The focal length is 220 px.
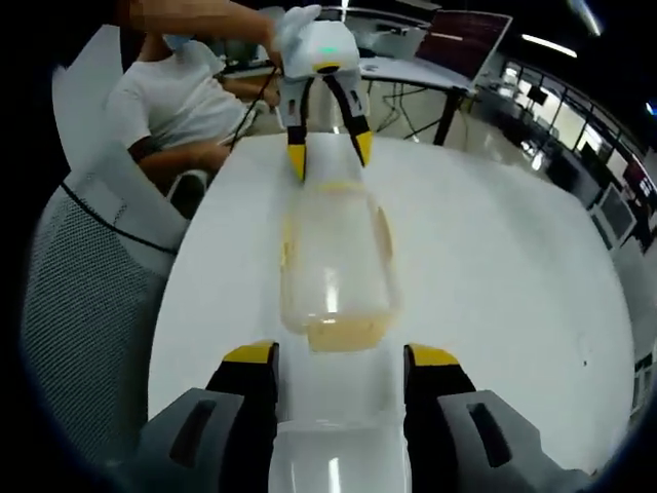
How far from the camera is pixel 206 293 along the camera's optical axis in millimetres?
186

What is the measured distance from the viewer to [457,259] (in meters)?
0.225

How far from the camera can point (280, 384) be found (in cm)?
14.5

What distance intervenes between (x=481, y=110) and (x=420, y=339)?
5031 millimetres

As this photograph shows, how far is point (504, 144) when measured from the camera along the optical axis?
2.556 meters

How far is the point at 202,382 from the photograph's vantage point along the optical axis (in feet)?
0.446

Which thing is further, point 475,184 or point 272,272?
point 475,184

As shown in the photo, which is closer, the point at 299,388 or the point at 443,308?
the point at 299,388

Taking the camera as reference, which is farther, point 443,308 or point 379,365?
point 443,308

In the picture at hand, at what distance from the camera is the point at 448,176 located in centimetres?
32.7

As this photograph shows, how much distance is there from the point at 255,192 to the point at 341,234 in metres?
0.135

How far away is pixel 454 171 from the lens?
34.2 centimetres

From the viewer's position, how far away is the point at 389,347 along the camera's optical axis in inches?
6.62

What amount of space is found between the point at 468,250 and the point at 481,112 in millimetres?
4892

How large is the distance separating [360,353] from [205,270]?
175 mm

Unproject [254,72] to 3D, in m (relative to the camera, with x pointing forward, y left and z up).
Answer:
(1.160, 0.641, 1.364)

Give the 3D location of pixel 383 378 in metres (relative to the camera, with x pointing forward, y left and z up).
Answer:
(0.153, -0.037, -0.105)

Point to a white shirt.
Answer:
(175, 104)
